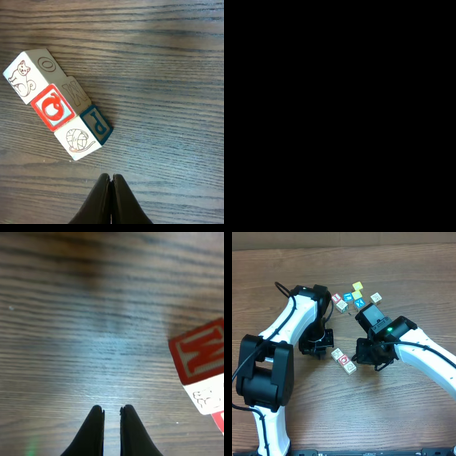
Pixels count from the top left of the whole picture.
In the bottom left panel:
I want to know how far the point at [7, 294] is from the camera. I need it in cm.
That's 9.0 cm.
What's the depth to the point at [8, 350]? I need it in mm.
Its depth is about 113 mm.
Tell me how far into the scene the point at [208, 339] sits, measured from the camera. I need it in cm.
Estimated at 9.6 cm.
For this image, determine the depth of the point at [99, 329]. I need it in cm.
10.4 cm or so.
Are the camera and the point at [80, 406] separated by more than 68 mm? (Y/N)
Y
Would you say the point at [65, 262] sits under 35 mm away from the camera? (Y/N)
N
